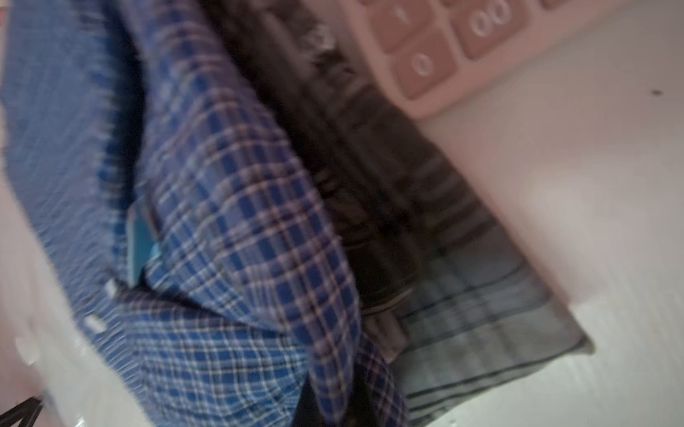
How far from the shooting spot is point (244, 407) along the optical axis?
0.11m

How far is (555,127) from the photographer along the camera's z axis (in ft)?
0.31

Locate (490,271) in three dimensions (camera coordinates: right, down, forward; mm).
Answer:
(49, 18, 94)

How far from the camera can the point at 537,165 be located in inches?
3.89

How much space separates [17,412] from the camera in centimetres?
40.6

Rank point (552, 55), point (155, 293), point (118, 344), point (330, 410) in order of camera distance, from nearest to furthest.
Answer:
1. point (330, 410)
2. point (552, 55)
3. point (155, 293)
4. point (118, 344)

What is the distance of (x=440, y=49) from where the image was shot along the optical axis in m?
0.09

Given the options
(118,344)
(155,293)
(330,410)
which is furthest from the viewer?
(118,344)

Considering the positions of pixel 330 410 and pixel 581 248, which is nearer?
pixel 330 410

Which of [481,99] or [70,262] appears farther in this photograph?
[70,262]

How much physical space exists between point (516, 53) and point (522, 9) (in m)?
0.01

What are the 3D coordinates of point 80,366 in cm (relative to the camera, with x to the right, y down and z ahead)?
(-31.4, 17.2, 32.4)

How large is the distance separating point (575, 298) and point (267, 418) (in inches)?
4.90

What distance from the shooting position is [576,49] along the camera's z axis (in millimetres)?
88

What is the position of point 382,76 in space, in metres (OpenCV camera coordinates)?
(0.014, -0.045, 0.098)

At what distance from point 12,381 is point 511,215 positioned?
0.80 meters

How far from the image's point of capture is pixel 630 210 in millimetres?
91

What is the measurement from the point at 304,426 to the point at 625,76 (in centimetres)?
12.8

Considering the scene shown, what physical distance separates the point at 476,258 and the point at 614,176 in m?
0.05

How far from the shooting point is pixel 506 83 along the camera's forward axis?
97 millimetres

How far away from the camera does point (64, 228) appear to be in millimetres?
149

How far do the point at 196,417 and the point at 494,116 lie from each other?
16.9cm

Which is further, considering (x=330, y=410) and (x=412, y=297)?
(x=412, y=297)
